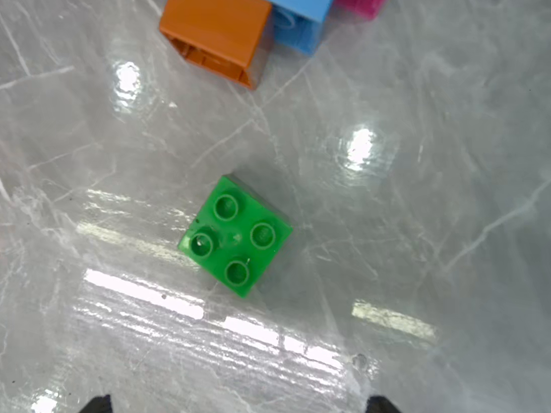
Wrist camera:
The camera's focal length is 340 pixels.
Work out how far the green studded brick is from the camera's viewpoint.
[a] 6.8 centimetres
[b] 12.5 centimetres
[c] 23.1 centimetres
[b]
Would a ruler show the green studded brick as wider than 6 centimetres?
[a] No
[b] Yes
[a]
